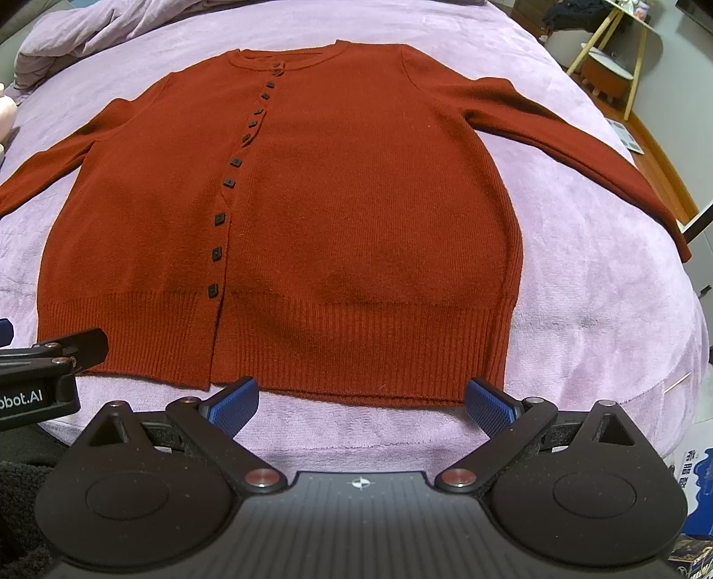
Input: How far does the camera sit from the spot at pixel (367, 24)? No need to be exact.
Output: 0.47m
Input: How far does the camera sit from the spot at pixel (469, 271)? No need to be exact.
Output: 0.23m
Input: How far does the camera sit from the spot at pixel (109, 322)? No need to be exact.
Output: 0.22m
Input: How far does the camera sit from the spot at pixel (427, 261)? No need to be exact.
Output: 0.24m
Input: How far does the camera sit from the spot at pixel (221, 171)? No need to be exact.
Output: 0.27m
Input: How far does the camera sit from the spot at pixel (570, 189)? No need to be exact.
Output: 0.28m
